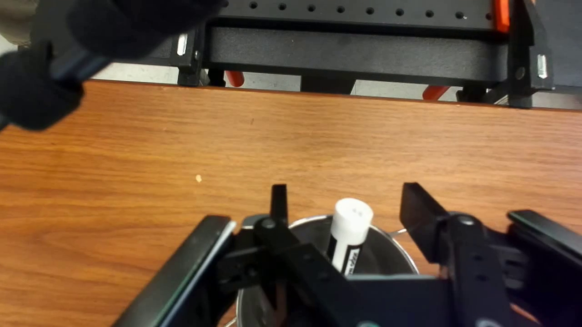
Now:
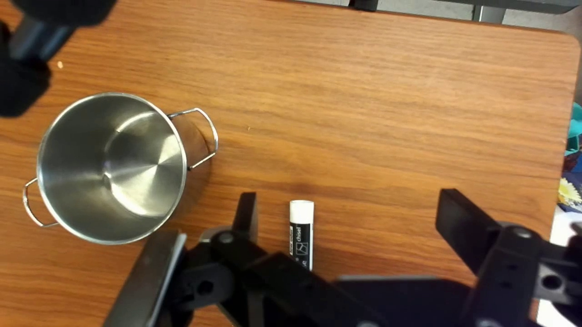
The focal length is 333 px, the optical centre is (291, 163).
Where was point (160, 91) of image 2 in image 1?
[313, 203]
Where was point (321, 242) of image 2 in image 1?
out of view
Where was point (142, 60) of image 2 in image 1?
[292, 170]
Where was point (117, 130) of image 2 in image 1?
hidden
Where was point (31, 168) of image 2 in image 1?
hidden
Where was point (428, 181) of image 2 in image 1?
out of view
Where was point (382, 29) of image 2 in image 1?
[541, 126]
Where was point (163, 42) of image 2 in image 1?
[314, 150]
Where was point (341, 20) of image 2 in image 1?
[498, 119]
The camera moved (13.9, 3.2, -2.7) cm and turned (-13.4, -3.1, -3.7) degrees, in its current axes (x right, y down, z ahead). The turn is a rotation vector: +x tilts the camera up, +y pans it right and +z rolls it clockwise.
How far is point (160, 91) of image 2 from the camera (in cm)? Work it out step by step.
Same point in image 1: (313, 203)
Lens distortion: small
With the camera's turn undone = (313, 203) rotated by (13.4, 3.1, 3.7) degrees = (331, 127)
Shift in x = 331 - 160 = 171 px
Pixels from centre = 331 - 291 = 40 px
Depth = (focal length * move right - pixels from centre * move ahead) / shift = (333 * 13.9 - 40 * (-2.7)) / 171 = (4628.7 - (-108)) / 171 = 4736.7 / 171 = 27.7 cm
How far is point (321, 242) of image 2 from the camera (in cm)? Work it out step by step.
Same point in image 1: out of view, so can't triangulate
Depth: about 27.6 cm
